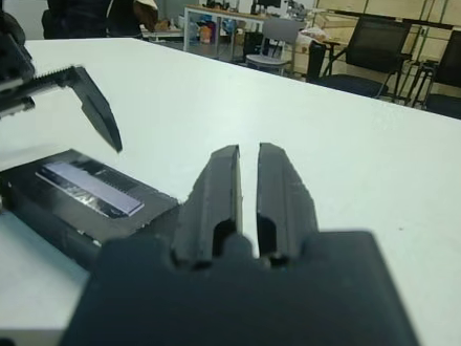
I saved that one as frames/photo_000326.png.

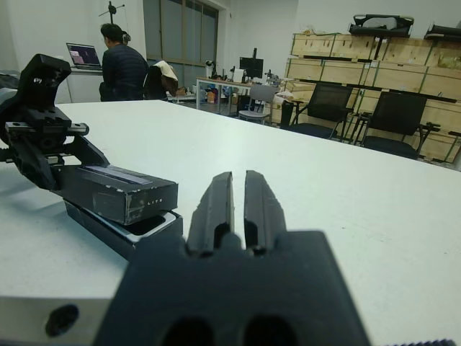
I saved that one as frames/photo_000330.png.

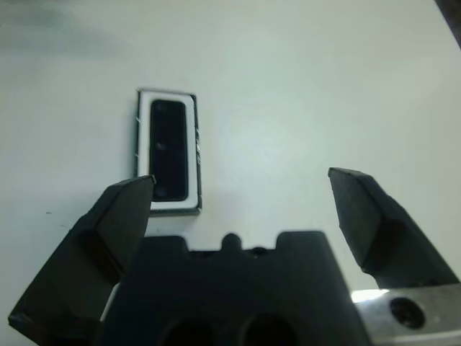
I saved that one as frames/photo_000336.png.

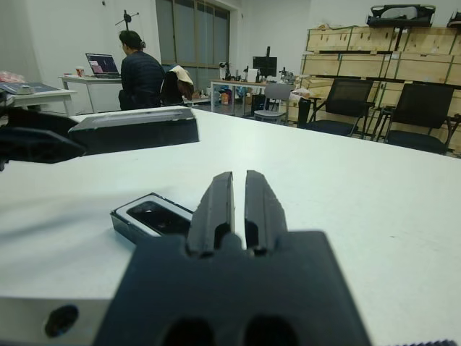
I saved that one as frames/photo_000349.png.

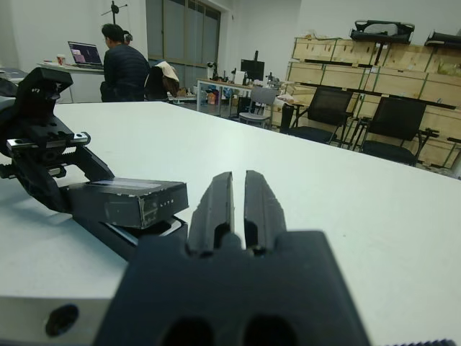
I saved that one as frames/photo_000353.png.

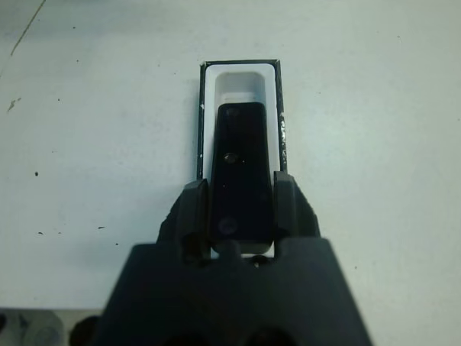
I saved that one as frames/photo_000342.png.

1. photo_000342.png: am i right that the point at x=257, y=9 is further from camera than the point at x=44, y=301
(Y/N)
Y.
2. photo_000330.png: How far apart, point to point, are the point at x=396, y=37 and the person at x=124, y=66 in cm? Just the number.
284.8
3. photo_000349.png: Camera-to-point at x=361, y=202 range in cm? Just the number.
28.3
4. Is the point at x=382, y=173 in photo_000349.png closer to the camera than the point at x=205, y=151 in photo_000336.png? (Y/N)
N.
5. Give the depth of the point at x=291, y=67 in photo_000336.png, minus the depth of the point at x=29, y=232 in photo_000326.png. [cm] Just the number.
7.6
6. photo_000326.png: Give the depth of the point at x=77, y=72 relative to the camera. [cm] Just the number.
24.7
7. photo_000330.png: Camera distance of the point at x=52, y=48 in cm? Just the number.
281.7
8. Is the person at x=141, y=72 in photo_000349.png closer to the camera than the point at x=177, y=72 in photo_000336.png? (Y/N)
N.
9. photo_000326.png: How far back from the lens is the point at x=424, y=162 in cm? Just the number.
35.7
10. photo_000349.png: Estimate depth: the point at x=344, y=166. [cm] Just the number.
39.9
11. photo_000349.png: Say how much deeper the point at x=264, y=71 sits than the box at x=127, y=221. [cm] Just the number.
356.9
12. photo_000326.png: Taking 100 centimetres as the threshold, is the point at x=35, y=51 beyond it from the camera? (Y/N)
N.
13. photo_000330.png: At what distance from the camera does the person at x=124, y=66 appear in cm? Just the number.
205.4
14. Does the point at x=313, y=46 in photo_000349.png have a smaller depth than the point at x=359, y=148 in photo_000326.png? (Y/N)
N.
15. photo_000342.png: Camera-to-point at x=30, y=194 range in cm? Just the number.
14.8
